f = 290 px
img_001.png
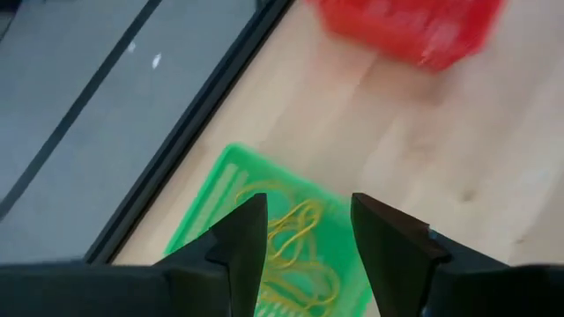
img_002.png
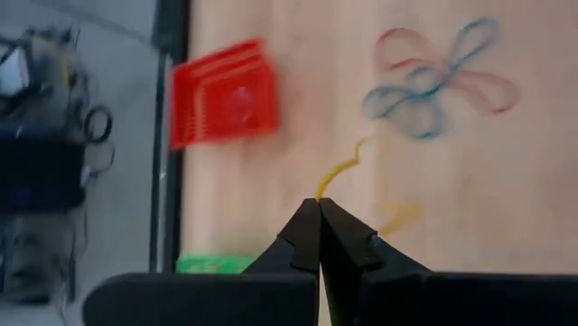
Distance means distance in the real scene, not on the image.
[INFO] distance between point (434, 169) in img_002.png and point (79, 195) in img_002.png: 248.0 cm
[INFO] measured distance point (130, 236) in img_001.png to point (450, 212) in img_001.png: 31.2 cm
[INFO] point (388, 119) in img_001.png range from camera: 27.4 cm
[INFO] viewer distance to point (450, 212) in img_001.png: 24.8 cm
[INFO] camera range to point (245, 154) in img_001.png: 23.6 cm
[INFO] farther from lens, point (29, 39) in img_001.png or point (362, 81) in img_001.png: point (29, 39) in img_001.png
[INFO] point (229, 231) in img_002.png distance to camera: 41.4 cm
